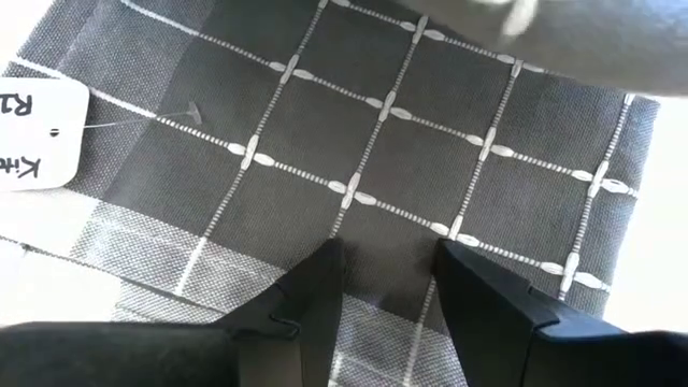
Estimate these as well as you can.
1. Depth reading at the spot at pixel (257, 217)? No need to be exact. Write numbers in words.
Eleven centimetres.
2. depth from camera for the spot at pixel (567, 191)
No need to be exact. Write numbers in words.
Eleven centimetres.
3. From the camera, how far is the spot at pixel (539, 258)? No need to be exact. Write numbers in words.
Eleven centimetres.
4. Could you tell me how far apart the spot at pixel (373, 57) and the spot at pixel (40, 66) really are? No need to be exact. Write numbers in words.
Eleven centimetres.
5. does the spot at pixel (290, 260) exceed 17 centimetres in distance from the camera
No.
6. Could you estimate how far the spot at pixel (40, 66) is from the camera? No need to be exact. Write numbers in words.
Eleven centimetres.
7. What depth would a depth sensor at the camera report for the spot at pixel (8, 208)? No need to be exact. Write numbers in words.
Eleven centimetres.
